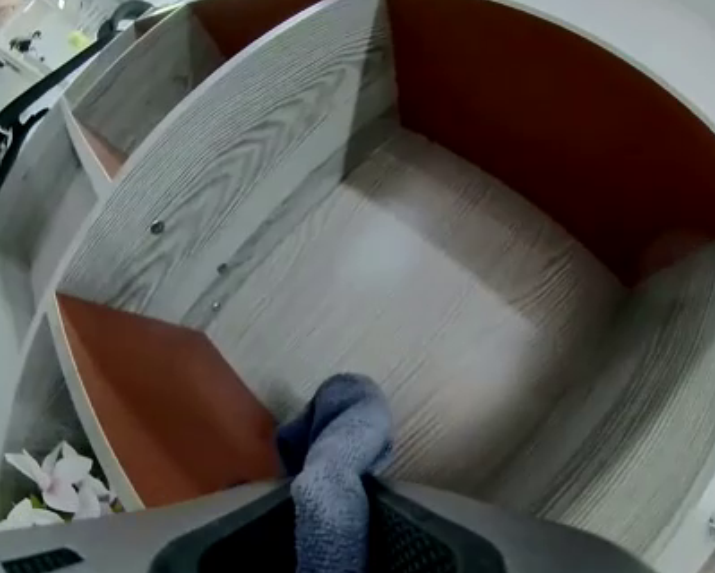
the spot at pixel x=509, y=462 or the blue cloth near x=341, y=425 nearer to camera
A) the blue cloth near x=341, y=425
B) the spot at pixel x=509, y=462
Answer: A) the blue cloth near x=341, y=425
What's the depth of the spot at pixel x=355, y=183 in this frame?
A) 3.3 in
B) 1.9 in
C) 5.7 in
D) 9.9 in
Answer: D) 9.9 in
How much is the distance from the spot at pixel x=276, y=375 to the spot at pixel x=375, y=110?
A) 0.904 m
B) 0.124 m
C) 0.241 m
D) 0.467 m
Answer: C) 0.241 m
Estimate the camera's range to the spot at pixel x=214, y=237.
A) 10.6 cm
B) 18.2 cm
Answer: B) 18.2 cm
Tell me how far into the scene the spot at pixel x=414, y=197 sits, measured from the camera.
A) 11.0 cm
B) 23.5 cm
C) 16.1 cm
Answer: B) 23.5 cm
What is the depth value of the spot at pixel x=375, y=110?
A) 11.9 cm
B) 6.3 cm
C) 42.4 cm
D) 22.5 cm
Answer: D) 22.5 cm
